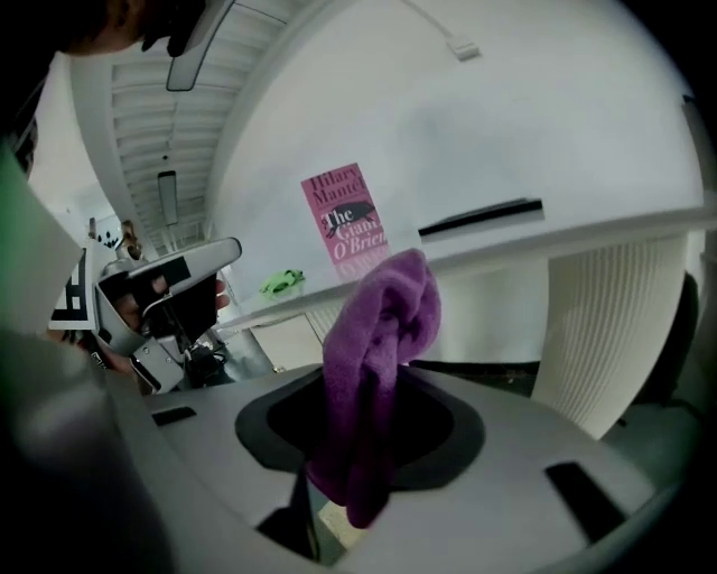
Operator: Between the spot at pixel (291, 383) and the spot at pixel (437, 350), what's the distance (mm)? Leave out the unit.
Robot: 808
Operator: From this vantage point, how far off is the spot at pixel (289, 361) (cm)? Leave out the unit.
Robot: 34
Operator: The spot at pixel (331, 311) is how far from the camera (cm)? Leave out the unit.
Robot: 31
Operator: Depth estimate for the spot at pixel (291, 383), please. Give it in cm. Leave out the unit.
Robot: 7
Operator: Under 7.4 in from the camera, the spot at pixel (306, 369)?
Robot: yes
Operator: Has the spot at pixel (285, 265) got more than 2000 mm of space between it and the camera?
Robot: no
